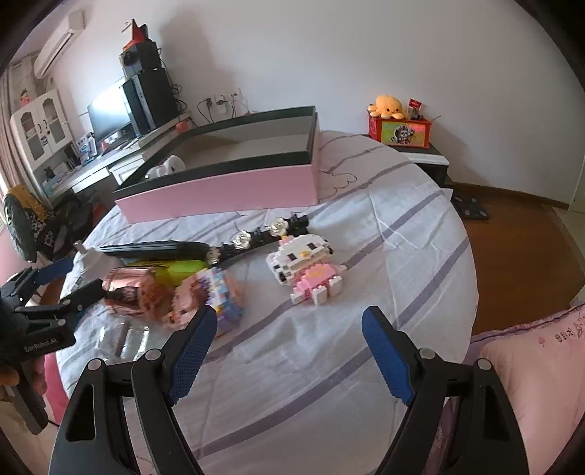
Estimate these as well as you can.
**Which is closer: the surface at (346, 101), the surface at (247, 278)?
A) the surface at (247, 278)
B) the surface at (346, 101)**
A)

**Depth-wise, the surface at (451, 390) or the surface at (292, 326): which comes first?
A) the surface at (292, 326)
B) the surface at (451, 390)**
B)

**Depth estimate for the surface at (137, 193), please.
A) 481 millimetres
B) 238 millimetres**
B)

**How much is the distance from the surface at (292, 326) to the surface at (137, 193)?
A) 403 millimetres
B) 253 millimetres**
B)

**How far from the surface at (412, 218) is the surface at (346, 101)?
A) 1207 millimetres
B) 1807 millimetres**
A)

